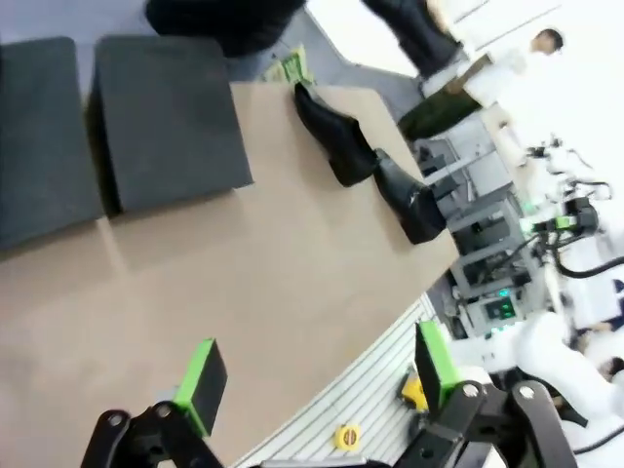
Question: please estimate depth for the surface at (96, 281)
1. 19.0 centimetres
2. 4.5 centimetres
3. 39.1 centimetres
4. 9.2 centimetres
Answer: 3.

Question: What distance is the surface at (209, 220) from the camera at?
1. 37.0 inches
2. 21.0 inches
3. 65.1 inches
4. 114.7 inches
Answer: 2.

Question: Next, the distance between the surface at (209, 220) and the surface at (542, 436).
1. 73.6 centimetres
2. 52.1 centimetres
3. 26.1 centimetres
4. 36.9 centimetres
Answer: 2.

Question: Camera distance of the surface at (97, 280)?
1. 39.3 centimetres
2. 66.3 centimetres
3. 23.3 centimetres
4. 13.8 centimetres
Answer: 1.

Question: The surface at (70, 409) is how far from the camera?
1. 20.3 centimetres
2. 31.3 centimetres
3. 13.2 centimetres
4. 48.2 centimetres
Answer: 2.

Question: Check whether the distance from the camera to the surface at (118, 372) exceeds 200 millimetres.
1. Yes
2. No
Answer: 1.

